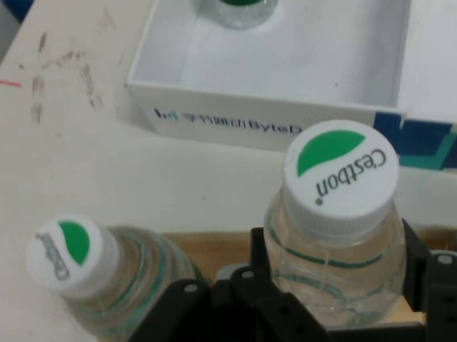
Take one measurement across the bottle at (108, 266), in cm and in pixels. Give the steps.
Physical size ≈ 4.8 cm
Edges: (69, 308), (144, 230)
Size in pixels = √((144 − 69)² + (308 − 230)²) = 108 px
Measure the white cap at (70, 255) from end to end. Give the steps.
Physical size ≈ 3.4 cm
Edges: (34, 237), (113, 276)
Size in pixels = √((113 − 34)² + (276 − 237)²) = 88 px
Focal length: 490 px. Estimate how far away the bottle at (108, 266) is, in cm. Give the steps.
Depth = focal length × physical size ÷ size in pixels = 490 × 4.8 ÷ 108 = 21.8 cm
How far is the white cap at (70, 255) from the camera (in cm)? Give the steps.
Depth = focal length × physical size ÷ size in pixels = 490 × 3.4 ÷ 88 = 18.9 cm
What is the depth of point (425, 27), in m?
0.348
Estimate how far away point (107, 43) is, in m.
0.478
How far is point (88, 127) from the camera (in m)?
0.443
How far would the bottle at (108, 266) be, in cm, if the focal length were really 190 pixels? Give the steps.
Depth = focal length × physical size ÷ size in pixels = 190 × 4.8 ÷ 108 = 8.4 cm
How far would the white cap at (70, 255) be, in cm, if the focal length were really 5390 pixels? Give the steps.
Depth = focal length × physical size ÷ size in pixels = 5390 × 3.4 ÷ 88 = 208.2 cm
